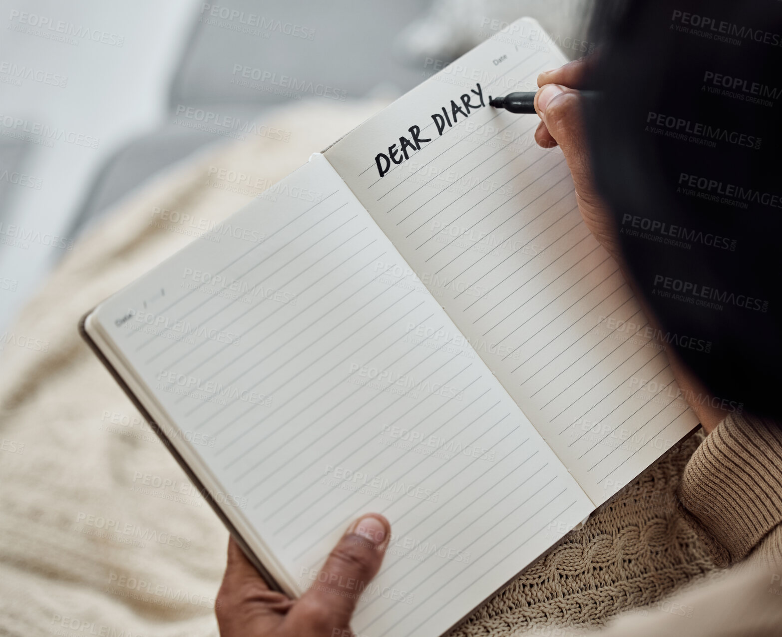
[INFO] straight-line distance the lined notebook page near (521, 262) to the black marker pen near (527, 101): 7.4 cm.
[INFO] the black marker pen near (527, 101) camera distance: 35.2 cm.
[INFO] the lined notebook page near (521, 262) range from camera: 35.4 cm.
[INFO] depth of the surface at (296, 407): 32.1 cm.
